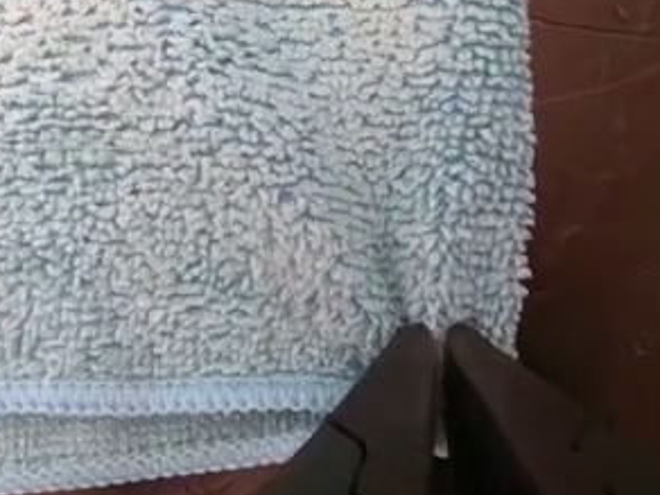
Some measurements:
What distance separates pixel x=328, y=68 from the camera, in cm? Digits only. 11.0
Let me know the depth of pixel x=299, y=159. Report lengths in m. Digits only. 0.109
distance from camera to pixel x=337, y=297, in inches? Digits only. 4.3
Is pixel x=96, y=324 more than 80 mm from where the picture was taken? yes
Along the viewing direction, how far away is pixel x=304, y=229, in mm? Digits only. 109
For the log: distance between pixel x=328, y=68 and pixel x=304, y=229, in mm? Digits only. 24
